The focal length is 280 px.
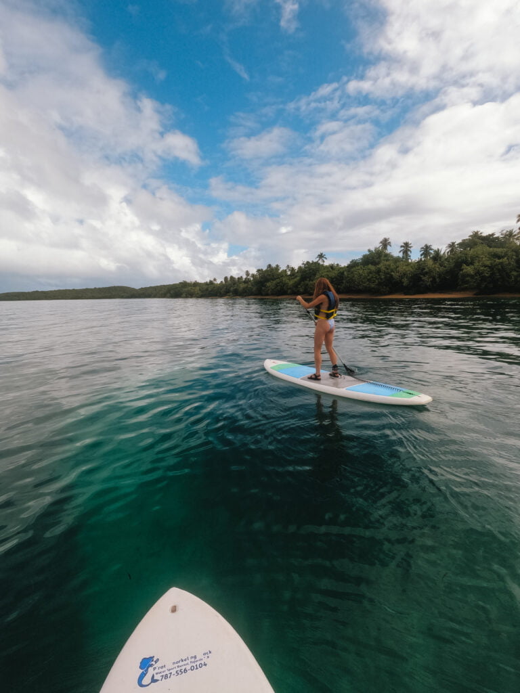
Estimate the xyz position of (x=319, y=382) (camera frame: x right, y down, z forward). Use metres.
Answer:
(1.83, 1.10, 8.66)

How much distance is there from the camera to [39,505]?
161 inches

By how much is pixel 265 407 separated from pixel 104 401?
14.6 ft

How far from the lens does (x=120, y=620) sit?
2.68 m

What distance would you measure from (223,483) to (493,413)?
20.3ft

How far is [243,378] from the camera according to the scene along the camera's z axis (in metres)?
9.72

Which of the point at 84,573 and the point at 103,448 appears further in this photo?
the point at 103,448

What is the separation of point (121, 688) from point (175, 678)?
392 millimetres

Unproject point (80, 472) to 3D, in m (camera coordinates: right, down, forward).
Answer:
(-3.11, 2.17, 4.86)

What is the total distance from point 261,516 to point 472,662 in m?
2.26

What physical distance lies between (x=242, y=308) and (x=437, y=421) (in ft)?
162

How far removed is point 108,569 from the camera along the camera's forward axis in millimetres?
3186

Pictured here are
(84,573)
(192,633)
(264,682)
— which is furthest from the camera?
(84,573)

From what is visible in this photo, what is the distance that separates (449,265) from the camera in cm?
5828

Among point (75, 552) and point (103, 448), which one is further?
point (103, 448)

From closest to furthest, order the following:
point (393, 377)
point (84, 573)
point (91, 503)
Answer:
point (84, 573)
point (91, 503)
point (393, 377)

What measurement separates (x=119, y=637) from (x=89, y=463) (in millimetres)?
3140

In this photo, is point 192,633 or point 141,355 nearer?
point 192,633

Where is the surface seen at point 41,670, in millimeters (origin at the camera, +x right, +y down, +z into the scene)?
(-1781, 2642, 2293)

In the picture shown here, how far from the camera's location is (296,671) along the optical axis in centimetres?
228

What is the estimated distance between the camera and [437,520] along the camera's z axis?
140 inches

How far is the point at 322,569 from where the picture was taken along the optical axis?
3.00m

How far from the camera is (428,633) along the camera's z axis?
8.04 feet
